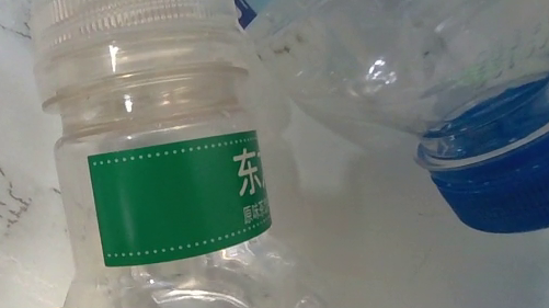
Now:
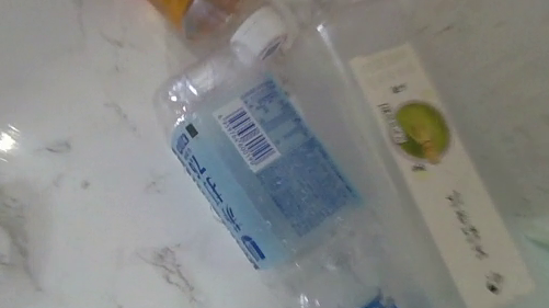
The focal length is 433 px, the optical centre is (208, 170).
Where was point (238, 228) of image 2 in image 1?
out of view
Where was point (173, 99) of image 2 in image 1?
out of view
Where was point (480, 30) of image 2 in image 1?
out of view
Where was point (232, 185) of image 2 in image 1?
out of view
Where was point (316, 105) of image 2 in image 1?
out of view
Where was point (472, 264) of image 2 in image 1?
out of view
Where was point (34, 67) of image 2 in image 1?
out of view
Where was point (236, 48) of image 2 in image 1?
out of view
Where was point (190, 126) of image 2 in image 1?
out of view
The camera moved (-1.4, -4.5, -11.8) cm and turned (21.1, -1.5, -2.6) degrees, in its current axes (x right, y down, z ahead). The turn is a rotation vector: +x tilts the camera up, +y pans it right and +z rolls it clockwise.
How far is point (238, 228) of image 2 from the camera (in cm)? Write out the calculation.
Match in image 1: out of view, so can't triangulate
Depth ≈ 19.2 cm
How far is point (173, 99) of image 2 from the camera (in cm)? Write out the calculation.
Match in image 1: out of view, so can't triangulate
Depth ≈ 20.4 cm
